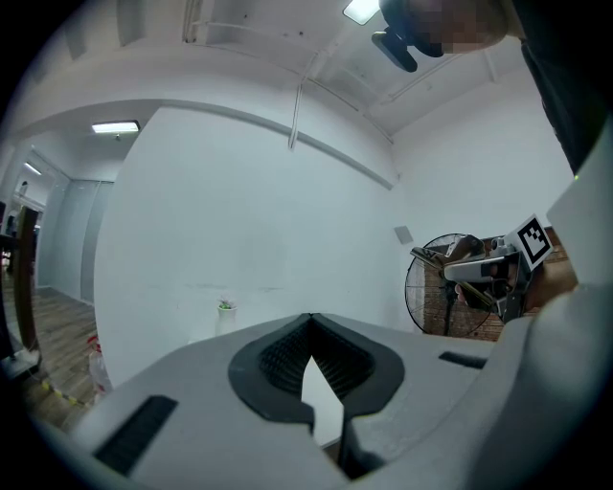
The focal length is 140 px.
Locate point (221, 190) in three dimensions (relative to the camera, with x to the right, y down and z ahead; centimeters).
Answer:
(-46.7, -29.2, 70.1)

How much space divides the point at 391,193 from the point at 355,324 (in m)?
1.826

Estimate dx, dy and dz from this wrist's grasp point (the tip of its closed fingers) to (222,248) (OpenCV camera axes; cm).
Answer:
(-43.6, -3.1, 56.6)

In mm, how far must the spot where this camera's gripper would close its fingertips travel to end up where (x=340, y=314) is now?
973

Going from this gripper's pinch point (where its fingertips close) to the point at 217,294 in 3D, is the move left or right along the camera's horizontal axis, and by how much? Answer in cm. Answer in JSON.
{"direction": "left", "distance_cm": 45.0}

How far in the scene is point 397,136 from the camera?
1602 millimetres

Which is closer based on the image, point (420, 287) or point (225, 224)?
point (225, 224)

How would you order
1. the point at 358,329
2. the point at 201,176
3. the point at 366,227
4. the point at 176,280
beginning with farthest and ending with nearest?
the point at 366,227
the point at 201,176
the point at 176,280
the point at 358,329

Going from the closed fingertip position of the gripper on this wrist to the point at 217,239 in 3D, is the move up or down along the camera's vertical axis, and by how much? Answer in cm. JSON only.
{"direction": "up", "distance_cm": 7.5}

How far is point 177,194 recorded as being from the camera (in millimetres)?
586

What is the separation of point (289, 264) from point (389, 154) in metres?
1.924

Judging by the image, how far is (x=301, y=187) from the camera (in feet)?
3.085

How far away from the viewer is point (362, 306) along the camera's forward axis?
1055 mm

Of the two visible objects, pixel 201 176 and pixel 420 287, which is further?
pixel 420 287

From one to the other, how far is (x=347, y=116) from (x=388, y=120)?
0.778m

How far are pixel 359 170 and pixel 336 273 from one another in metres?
1.016

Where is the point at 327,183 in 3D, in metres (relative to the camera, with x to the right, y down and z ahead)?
(0.154, -0.467, 1.054)

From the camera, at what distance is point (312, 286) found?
0.877 meters

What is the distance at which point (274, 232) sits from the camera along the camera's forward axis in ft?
2.673

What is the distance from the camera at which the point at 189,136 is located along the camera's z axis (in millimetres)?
617

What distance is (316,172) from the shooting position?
102.0 centimetres

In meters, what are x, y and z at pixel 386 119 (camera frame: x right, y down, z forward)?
(1.106, -1.744, 1.486)

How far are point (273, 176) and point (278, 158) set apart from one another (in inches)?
6.24

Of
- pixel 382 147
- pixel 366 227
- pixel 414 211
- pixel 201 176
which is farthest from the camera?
pixel 382 147

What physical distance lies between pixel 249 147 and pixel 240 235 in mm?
587

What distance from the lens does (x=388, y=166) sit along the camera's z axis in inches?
59.18
